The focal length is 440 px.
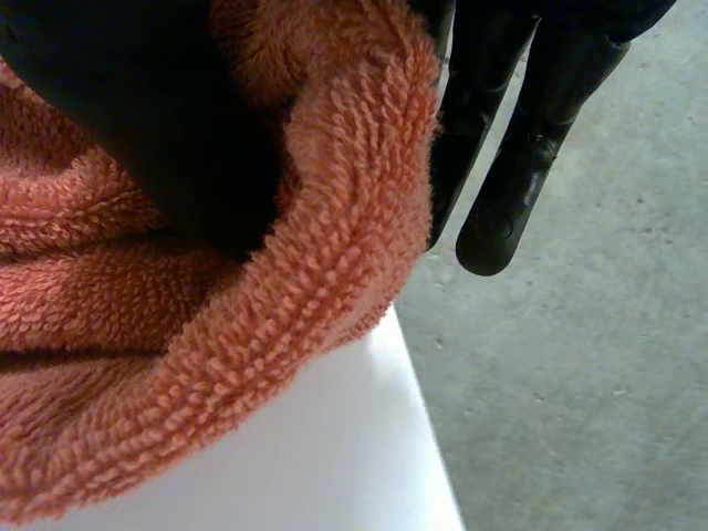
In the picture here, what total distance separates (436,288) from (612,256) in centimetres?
21.9

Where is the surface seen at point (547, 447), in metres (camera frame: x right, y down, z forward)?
(0.282, 0.266, 0.619)

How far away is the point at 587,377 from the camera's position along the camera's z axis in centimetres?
58.4

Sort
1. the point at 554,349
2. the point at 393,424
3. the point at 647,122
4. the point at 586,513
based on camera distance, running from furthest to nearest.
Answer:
the point at 586,513, the point at 554,349, the point at 647,122, the point at 393,424

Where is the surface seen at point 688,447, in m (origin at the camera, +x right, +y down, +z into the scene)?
(0.491, 0.269, 0.627)

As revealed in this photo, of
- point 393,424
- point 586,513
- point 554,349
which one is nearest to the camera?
point 393,424

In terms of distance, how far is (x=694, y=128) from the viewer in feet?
1.59

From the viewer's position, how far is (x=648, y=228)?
0.52 m

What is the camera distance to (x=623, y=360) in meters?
0.58

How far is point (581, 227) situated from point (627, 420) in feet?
1.00

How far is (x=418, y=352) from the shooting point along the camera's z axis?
1.846 feet

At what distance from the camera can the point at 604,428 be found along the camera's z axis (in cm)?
61.1

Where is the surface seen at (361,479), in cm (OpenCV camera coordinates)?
(0.4, 7.2, 14.3)

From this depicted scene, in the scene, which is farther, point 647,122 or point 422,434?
point 647,122

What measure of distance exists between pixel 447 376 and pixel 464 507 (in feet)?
0.78

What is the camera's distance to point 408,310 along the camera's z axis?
1.782 ft

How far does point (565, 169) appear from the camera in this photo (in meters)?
0.49

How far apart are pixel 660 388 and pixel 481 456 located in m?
0.26

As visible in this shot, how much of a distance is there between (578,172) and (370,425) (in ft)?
1.46

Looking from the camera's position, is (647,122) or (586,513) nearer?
(647,122)

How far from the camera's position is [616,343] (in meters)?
0.57

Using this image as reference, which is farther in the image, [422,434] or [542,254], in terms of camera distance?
[542,254]

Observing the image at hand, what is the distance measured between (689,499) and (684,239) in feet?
1.39
